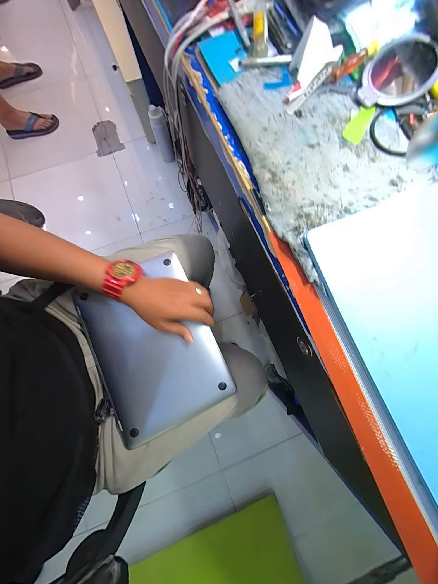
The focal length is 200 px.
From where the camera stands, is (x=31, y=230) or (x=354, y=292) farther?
(x=31, y=230)

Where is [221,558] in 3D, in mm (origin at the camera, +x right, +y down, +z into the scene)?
(8, 880, 658)

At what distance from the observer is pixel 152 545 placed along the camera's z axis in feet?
2.54

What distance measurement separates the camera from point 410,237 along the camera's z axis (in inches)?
9.19

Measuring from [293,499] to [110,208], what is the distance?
7.033ft

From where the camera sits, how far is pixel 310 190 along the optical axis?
24.4 cm

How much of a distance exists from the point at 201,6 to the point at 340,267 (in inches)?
17.61

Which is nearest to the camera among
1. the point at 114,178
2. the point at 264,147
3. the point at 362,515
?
the point at 264,147

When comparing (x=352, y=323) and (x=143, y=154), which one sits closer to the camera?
(x=352, y=323)

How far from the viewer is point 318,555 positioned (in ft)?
2.73

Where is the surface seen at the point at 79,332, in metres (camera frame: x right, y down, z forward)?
(-0.260, 0.076, 0.371)

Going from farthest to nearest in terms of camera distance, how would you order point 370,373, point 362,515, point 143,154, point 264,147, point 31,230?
1. point 143,154
2. point 362,515
3. point 31,230
4. point 264,147
5. point 370,373

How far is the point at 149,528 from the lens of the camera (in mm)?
794

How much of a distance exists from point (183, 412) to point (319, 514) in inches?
39.70

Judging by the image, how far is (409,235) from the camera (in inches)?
9.20

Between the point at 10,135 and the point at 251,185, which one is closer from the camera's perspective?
the point at 251,185

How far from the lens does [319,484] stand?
0.84 m

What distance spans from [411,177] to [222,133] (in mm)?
246

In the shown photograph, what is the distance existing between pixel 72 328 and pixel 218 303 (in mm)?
734

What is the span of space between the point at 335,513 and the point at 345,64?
139.7 cm

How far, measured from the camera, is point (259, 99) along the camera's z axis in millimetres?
274

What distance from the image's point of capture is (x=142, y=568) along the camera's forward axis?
2.307ft

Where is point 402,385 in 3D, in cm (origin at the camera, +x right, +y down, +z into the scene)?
(18.0, 9.1, 19.5)
